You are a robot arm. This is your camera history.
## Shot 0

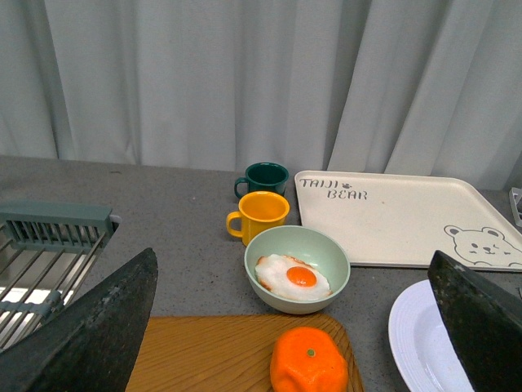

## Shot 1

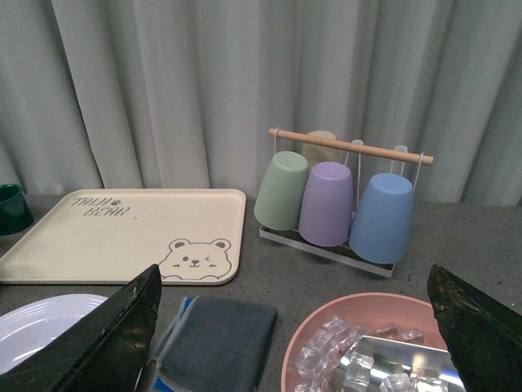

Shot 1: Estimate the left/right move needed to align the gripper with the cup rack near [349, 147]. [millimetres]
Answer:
right by 126
